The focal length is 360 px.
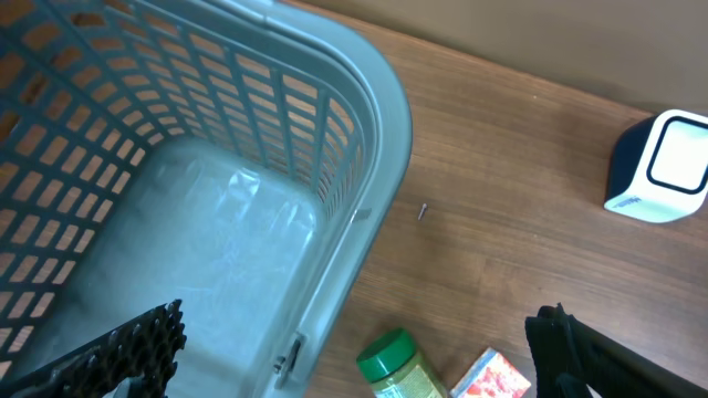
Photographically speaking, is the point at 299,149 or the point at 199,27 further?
the point at 299,149

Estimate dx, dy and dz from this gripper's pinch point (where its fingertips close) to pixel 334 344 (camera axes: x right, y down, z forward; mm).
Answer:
(-22, 137, 328)

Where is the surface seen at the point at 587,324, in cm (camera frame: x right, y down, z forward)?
(29.4, 15.7, 44.8)

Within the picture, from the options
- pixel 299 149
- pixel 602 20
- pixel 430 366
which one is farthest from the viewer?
pixel 602 20

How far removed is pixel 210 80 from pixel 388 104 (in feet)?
0.557

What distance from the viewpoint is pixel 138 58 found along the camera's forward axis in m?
0.298

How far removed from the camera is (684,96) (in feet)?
1.588

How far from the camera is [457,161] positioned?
485 mm

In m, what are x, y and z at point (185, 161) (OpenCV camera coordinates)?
(-0.204, -0.046, 0.430)

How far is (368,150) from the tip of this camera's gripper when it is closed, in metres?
0.116

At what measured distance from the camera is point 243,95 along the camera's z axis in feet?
0.933

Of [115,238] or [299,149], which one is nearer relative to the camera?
[299,149]

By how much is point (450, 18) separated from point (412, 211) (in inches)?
10.50

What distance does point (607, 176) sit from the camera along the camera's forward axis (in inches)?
19.47

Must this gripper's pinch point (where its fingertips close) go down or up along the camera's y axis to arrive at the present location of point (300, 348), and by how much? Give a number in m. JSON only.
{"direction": "down", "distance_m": 0.032}

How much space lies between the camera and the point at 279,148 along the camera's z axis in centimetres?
35.6

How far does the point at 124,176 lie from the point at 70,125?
0.285 ft

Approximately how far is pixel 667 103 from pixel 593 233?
0.731 ft

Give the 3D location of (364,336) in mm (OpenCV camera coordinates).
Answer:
(12, 163, 428)

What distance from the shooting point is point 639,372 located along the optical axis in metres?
0.062

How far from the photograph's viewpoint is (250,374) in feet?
1.266

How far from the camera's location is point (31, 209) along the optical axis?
1.026ft

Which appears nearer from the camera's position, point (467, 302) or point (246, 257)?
point (246, 257)

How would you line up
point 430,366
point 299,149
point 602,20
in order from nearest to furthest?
1. point 299,149
2. point 430,366
3. point 602,20

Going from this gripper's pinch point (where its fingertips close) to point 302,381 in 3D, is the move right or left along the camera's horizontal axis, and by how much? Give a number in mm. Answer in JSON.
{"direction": "left", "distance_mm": 22}

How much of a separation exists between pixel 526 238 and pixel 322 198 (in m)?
0.272

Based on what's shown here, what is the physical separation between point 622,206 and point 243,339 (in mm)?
497
